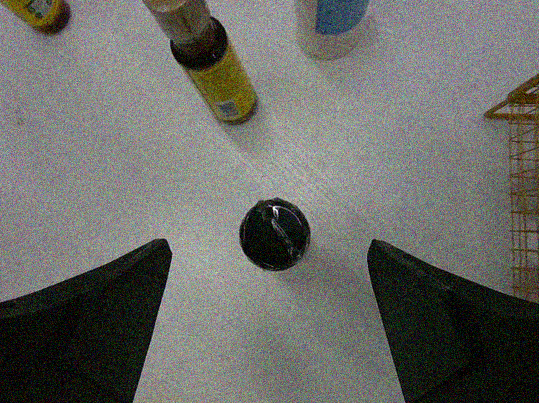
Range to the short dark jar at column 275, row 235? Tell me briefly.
Somewhere near 18.5 centimetres.

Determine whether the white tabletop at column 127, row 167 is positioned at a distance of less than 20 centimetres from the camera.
Nope.

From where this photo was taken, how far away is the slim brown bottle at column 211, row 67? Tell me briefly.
20.9 centimetres, roughly.

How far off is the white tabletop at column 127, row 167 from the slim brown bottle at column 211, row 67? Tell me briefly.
Looks like 15.4 centimetres.

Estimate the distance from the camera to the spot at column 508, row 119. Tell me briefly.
28.1 centimetres.

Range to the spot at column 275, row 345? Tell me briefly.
Roughly 28.4 centimetres from the viewpoint.

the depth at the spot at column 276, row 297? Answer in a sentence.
That's 28.8 centimetres.

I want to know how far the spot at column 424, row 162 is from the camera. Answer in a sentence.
I'd estimate 28.5 centimetres.

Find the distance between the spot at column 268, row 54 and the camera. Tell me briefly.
Looks like 30.9 centimetres.

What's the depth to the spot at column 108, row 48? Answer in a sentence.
Its depth is about 32.8 centimetres.

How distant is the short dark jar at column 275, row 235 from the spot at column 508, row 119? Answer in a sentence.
I get 24.0 centimetres.

